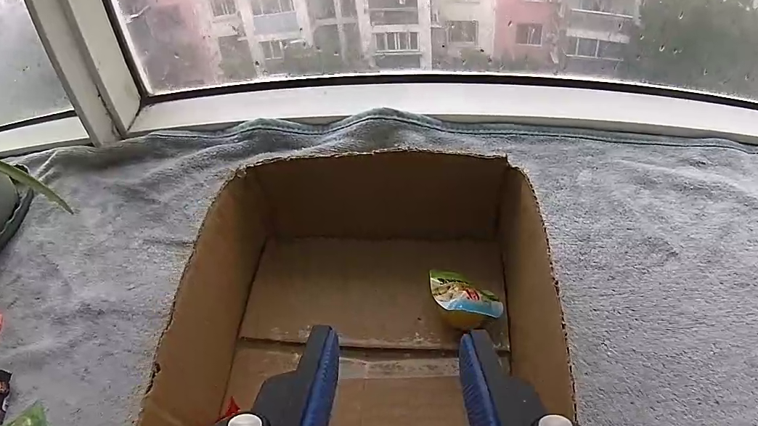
Looking through the camera, the yellow jelly cup is about two hundred twenty-eight millimetres away.
The yellow jelly cup measures twenty-five millimetres across.
The real-world length of the yellow jelly cup comes to approximately thirty-nine millimetres.
